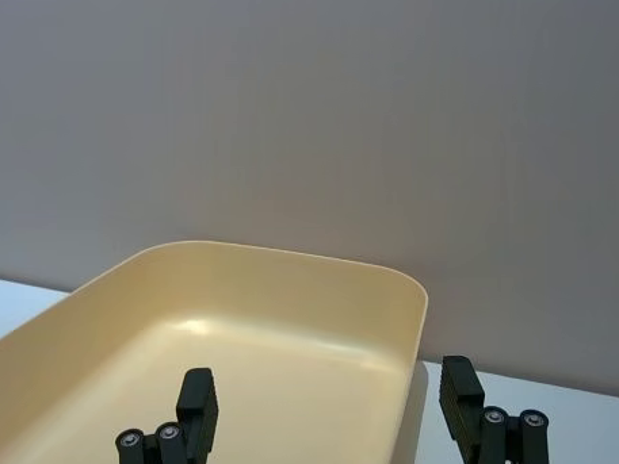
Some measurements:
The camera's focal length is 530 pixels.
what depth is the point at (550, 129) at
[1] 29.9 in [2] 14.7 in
2
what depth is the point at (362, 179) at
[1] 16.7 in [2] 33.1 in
1
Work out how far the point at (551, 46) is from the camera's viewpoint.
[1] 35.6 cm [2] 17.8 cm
1
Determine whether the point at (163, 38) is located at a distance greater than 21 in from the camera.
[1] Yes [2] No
2
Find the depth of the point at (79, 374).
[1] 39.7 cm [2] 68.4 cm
1
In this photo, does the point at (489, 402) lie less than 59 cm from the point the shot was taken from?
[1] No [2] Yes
2
